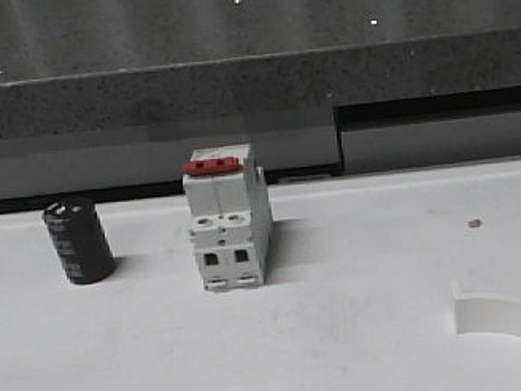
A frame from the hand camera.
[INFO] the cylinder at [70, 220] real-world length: 53 mm
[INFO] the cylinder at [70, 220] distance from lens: 461 mm
